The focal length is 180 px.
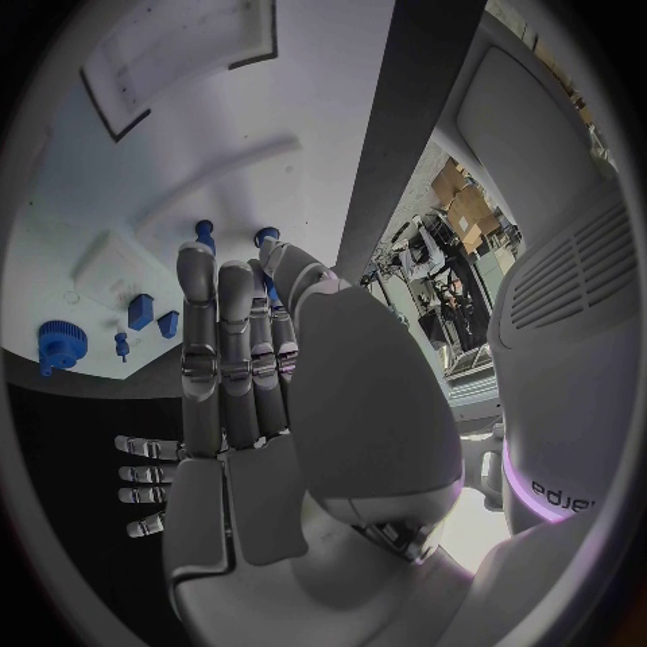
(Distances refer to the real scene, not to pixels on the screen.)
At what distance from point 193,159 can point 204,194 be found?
18 millimetres

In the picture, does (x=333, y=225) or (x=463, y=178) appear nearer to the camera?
(x=333, y=225)

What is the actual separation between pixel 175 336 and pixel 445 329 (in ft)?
10.658

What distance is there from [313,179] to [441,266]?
277.9 cm

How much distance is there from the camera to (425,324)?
2.775 meters

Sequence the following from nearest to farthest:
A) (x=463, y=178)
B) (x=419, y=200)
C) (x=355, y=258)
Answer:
(x=355, y=258) → (x=463, y=178) → (x=419, y=200)

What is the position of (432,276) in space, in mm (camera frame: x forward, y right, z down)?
(2402, 1706, -557)

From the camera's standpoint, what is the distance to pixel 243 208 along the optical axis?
105 millimetres

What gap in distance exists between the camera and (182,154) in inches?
2.42

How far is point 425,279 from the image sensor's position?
2.611 metres

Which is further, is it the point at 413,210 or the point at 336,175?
the point at 413,210

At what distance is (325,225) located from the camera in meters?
0.171

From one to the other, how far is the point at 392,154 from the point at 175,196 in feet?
0.552

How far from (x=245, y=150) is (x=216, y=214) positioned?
0.126 ft

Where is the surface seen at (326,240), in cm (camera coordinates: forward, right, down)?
(19.4, 0.9, -7.3)

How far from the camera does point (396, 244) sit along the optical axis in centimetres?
231.0

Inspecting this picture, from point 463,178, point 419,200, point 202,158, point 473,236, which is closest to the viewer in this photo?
point 202,158

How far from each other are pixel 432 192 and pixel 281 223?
7.737 ft

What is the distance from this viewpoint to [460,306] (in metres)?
2.170

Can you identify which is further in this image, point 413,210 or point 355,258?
point 413,210

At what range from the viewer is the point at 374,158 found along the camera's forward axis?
12.5 centimetres

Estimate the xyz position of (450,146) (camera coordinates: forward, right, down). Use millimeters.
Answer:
(153, 169, -182)

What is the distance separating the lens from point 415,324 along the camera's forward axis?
302.3 cm
